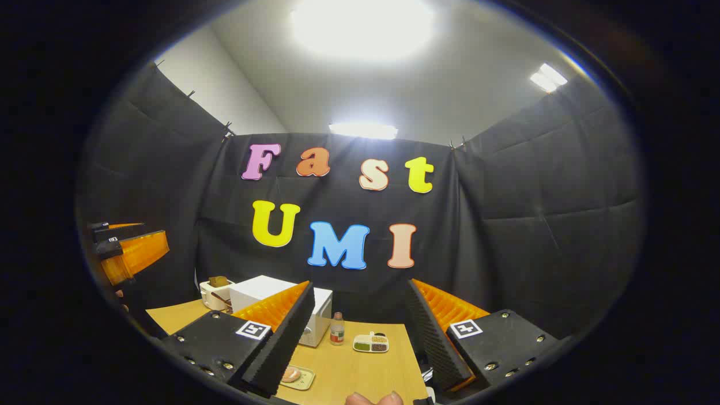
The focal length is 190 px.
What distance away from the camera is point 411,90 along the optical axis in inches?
78.77

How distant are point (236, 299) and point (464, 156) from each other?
62.13 inches

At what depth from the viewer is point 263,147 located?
1.18m

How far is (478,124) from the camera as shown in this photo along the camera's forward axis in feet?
7.54

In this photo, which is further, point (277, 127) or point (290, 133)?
point (277, 127)

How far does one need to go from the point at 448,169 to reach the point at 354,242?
2.749 ft

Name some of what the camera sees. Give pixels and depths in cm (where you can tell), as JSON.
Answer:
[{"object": "food tray", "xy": [295, 377]}, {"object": "microwave", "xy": [319, 320], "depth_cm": 57.2}, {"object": "toaster", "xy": [216, 292], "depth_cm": 56.9}]

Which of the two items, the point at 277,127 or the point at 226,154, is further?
the point at 277,127

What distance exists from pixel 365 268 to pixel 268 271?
59.3cm

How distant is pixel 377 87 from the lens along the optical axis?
2.06 m

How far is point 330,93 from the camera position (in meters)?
2.23

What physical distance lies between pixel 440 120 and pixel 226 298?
338.1 cm

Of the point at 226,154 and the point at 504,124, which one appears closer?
the point at 504,124

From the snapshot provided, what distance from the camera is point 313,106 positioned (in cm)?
252.7

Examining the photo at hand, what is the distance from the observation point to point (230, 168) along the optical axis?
1.12 meters

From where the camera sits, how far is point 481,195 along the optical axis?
83.7 cm

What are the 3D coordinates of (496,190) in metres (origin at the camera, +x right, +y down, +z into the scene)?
(0.674, -0.070, 0.730)

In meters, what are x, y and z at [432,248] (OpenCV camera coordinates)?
(0.424, 0.299, 0.984)
